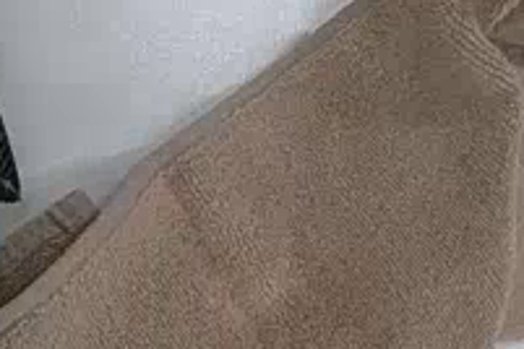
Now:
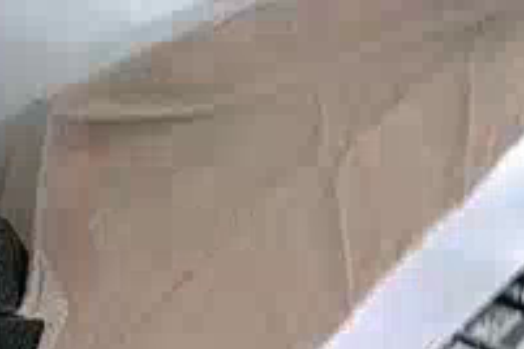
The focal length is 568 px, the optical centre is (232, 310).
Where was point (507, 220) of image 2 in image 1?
out of view
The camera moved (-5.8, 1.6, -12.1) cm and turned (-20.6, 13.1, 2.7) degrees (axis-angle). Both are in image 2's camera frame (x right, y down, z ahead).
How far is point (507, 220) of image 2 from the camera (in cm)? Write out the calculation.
Match in image 1: out of view, so can't triangulate
Depth ~ 71.2 cm
